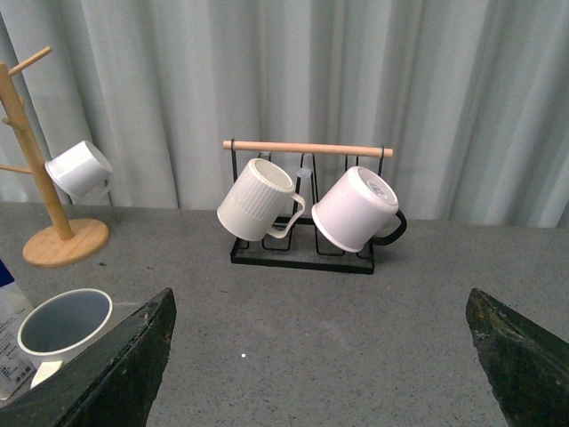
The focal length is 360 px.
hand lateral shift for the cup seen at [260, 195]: left by 1.7 in
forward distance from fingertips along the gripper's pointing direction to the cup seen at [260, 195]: 13.9 in
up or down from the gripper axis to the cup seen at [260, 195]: down
